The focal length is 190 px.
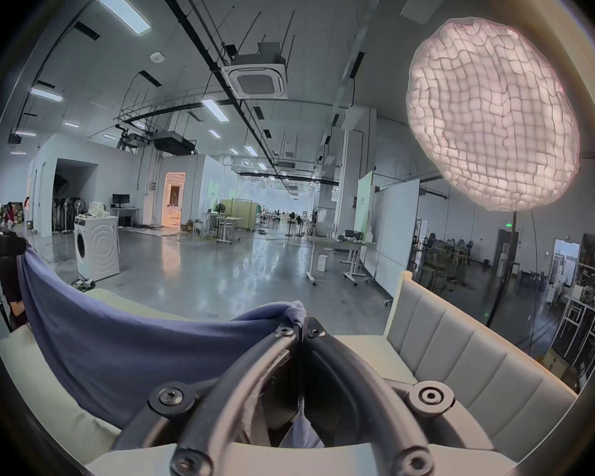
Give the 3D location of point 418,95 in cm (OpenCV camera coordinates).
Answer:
(53.3, -63.8, 55.7)

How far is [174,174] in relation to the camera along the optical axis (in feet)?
20.325

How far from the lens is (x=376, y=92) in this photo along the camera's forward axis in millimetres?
3927

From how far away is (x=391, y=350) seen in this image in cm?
75.3

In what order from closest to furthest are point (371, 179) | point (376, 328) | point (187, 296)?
point (376, 328), point (187, 296), point (371, 179)

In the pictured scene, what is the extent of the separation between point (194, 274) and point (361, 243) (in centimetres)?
286.6

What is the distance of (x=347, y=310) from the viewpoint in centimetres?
217.0

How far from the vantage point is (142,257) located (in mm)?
2979

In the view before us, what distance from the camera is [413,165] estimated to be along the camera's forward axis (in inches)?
246.79

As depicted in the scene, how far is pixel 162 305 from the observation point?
1674mm

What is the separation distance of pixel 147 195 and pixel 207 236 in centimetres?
314.1

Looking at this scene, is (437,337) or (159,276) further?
(159,276)

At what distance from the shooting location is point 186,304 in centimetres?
181.6

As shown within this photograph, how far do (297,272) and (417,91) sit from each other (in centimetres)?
329.7

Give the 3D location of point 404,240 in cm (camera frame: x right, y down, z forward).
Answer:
(152.2, 3.1, 239.2)

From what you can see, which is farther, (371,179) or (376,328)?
(371,179)

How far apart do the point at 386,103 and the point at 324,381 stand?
6525 mm

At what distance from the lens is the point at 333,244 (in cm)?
302.8

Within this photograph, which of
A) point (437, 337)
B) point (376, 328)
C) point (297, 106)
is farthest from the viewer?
point (297, 106)

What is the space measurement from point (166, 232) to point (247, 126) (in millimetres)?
4377

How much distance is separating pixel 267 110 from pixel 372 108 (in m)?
3.633

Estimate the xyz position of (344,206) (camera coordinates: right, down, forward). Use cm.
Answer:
(143.4, -98.1, 562.0)

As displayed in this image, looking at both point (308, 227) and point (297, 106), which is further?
point (308, 227)
